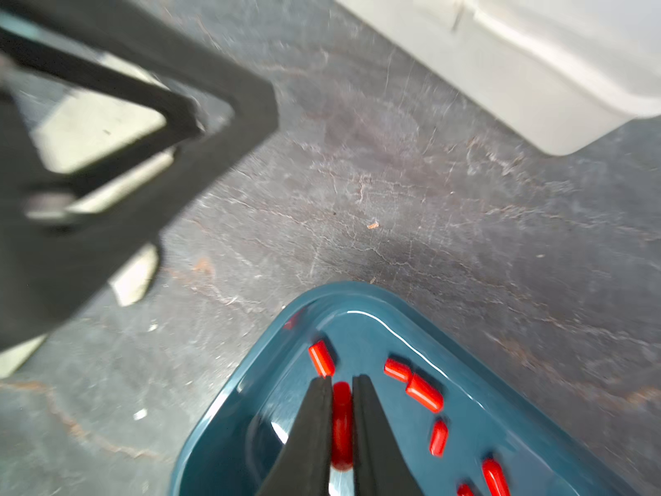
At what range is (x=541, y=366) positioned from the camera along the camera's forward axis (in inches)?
7.21

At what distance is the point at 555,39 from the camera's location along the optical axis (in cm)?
13.3

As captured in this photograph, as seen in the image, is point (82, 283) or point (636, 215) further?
point (636, 215)

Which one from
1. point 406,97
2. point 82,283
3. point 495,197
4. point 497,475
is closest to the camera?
point 82,283

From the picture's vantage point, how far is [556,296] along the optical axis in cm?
18.7

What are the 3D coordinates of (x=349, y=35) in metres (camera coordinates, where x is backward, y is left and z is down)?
(-0.238, -0.017, -0.174)

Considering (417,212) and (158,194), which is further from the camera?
(417,212)

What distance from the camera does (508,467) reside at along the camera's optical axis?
0.176 metres

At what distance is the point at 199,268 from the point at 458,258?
20.1 centimetres

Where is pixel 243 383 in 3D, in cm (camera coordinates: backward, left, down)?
(-15.2, 4.6, 6.7)

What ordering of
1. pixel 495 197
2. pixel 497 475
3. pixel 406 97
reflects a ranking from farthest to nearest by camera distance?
1. pixel 406 97
2. pixel 495 197
3. pixel 497 475

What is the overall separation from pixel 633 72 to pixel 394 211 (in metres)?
0.138

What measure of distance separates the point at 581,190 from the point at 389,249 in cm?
14.5

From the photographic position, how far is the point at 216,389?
0.214 metres

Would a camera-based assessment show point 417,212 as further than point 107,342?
No

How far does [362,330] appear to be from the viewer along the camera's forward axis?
7.86 inches

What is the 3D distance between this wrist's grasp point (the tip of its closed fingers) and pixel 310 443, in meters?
0.032

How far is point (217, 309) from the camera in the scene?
0.222 meters

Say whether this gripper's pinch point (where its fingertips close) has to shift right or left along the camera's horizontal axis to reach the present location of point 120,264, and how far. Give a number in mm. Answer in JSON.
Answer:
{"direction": "left", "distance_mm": 51}

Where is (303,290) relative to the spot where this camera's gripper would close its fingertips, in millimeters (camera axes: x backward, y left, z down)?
(-118, 25, -18)

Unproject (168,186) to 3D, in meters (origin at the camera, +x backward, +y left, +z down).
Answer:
(-0.071, 0.040, -0.015)

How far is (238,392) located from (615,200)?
0.277 metres

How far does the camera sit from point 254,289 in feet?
0.721

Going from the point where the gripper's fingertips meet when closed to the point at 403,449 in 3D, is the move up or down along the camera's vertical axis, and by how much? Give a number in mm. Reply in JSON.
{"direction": "down", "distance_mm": 76}

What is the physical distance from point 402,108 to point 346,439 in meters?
0.219

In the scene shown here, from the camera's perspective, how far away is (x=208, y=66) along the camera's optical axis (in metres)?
0.075

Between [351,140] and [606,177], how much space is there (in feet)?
0.622
